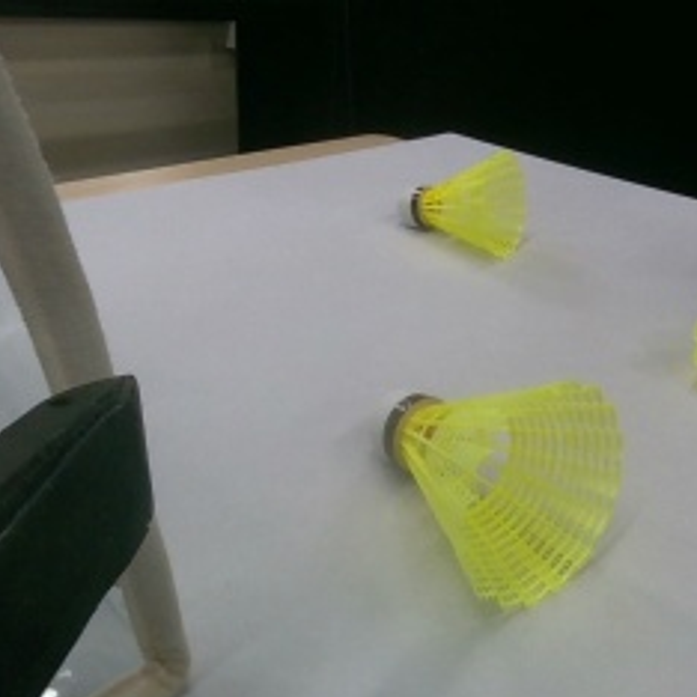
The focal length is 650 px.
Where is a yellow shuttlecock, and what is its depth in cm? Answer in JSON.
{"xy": [510, 457], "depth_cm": 21.8}
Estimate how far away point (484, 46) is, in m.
1.060
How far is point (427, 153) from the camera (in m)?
0.616
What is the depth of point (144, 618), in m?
0.143
